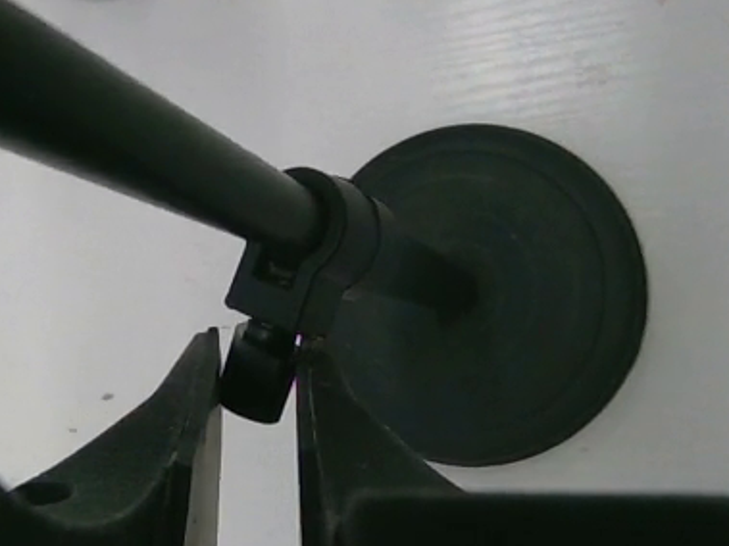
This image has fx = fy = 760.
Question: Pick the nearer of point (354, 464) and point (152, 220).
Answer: point (354, 464)

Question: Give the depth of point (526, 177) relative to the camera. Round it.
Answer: approx. 25 centimetres

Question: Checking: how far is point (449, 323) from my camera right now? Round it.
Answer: approx. 25 centimetres

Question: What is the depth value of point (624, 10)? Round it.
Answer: approx. 26 centimetres

